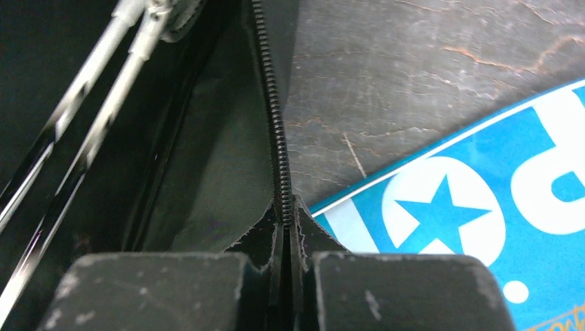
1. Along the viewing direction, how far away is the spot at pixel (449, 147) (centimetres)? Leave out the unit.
25
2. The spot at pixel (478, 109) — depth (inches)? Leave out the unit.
10
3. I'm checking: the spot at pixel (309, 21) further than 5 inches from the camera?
yes
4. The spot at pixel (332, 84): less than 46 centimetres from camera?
yes
